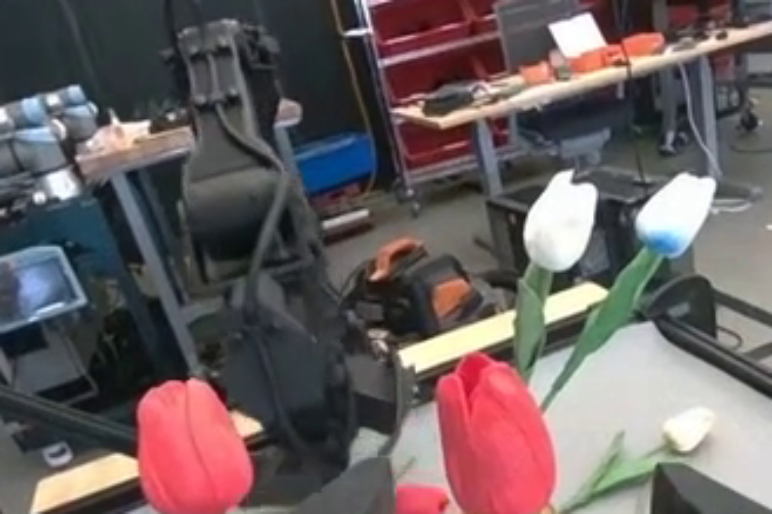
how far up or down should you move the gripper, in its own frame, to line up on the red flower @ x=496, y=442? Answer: Shift 3.1 centimeters down.
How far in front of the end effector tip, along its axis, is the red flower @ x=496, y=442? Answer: Looks like 7.5 centimeters.
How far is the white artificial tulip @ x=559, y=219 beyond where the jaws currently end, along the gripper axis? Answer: About 26.5 centimeters along the axis.
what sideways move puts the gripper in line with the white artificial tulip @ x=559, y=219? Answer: About 3.7 centimeters right, I think.
